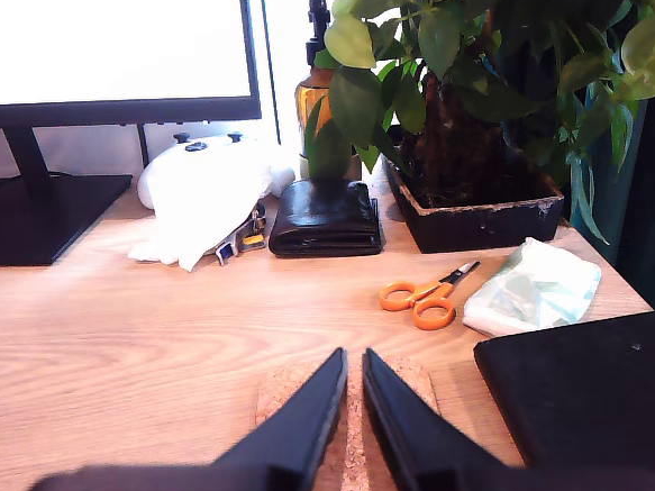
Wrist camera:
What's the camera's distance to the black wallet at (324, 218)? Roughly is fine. About 0.43 metres
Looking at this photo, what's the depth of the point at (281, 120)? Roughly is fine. About 0.55 metres
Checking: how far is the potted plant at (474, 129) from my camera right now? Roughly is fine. About 0.40 metres
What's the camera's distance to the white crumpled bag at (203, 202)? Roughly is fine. About 0.44 metres
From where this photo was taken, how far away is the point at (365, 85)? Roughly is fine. About 0.37 metres
